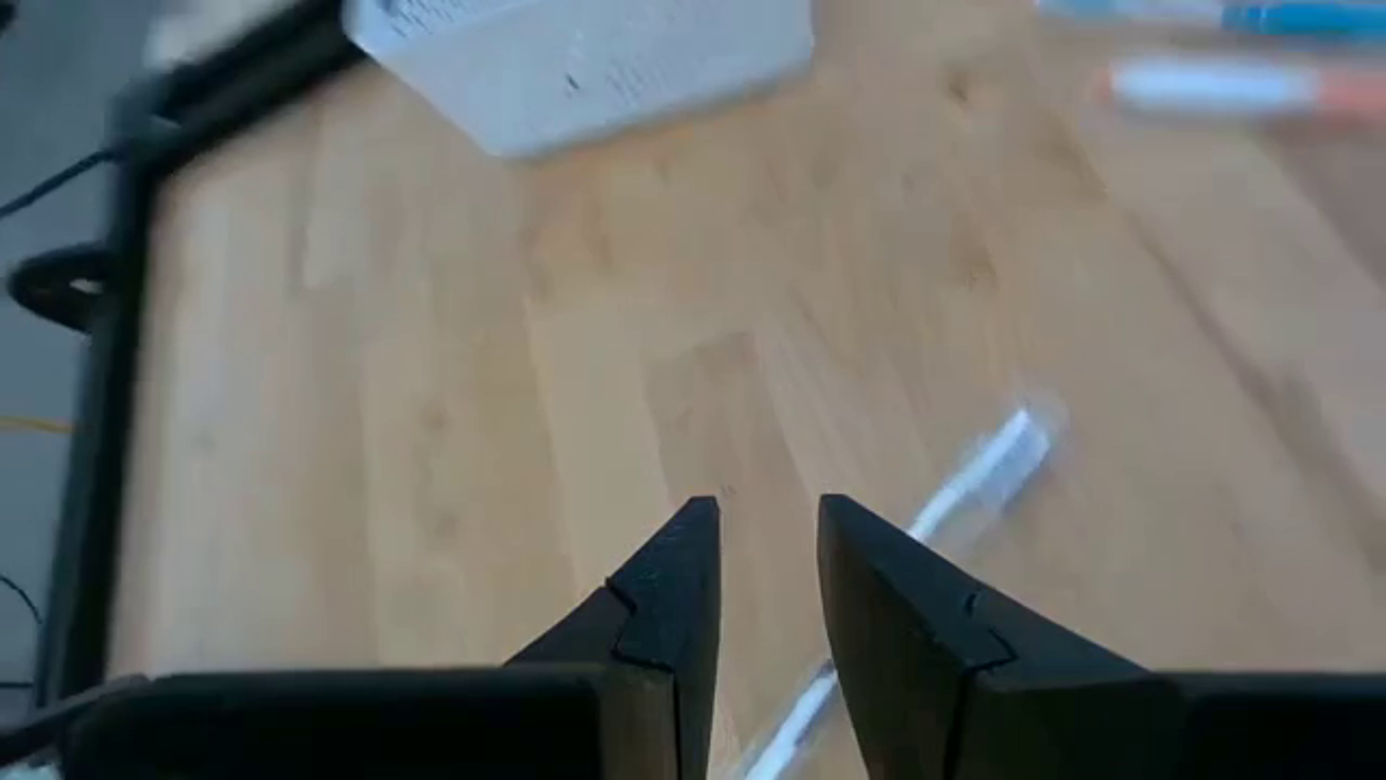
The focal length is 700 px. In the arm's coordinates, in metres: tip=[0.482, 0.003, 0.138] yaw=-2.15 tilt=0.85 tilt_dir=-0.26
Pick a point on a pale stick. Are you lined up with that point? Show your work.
Pale stick: pixel (964, 490)
Going straight down, the gripper lands at: (875, 627)
Offset right in the image ~ 0.034 m
Offset up in the image ~ 0.040 m
Image right, in the arm's axes = (cos(yaw), sin(yaw)) = (cos(-2.15), sin(-2.15)) = (-0.547, -0.837)
Image up, in the arm's axes = (-sin(yaw), cos(yaw)) = (0.837, -0.547)
Move = offset right * image right + offset up * image up = 0.034 * (-0.547, -0.837) + 0.040 * (0.837, -0.547) = (0.015, -0.050) m
New position = tip + move = (0.482, 0.003) + (0.015, -0.050) = (0.497, -0.047) m
Distance to move = sqrt(0.015**2 + (-0.050)**2) = 0.052 m
Lined up (within 0.02 m)? 0.052 >= 0.02, so no
